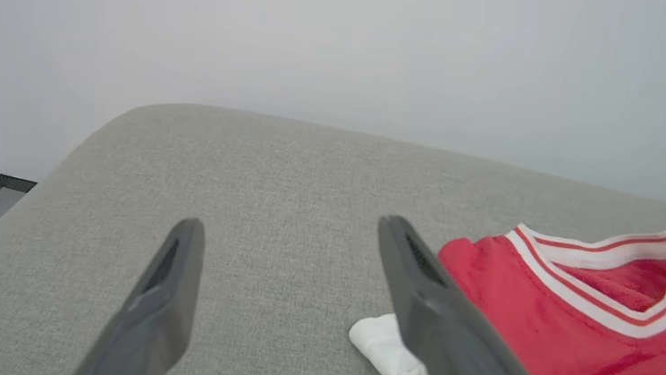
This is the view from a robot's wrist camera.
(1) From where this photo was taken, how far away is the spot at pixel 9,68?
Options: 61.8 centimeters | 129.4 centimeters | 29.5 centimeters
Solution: 61.8 centimeters
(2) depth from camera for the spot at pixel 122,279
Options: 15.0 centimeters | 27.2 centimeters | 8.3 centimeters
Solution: 27.2 centimeters
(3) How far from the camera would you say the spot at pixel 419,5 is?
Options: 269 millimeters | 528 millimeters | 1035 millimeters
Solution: 528 millimeters
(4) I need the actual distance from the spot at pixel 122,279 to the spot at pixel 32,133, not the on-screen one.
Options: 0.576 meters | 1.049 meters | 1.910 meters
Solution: 0.576 meters
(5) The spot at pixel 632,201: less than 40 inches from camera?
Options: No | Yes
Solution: Yes
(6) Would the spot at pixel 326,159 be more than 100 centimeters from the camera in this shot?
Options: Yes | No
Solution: No
